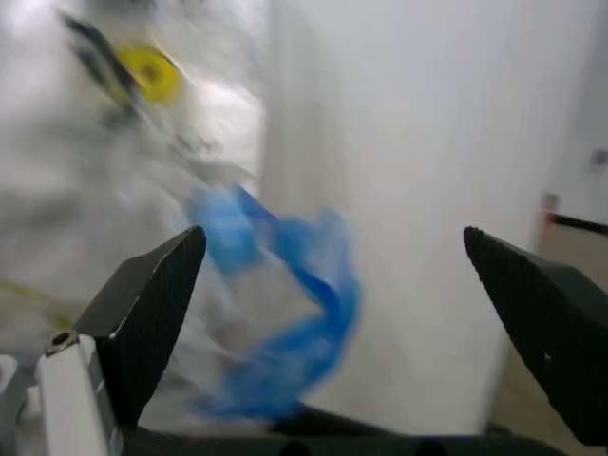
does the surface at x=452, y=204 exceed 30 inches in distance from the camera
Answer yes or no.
No.
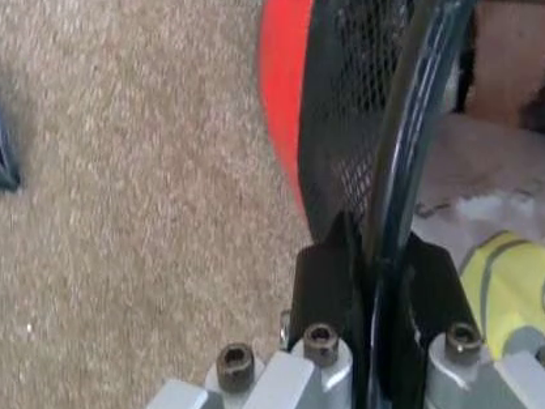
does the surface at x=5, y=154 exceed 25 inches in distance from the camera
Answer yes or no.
No.
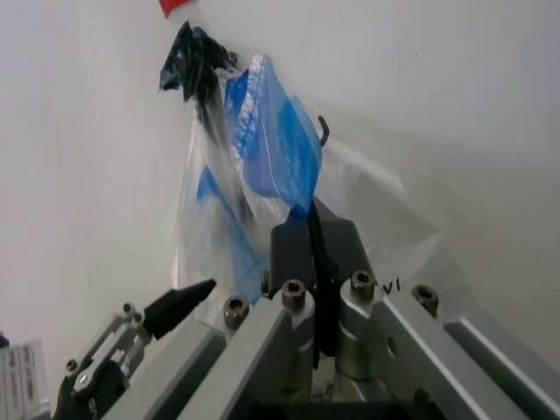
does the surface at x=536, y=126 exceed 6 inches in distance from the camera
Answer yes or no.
Yes.
